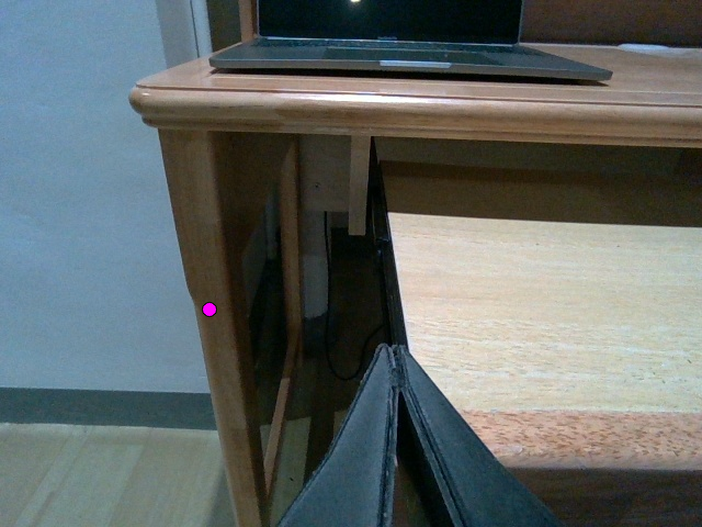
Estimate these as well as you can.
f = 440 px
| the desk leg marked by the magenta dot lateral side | left |
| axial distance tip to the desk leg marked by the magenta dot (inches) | 9.0 |
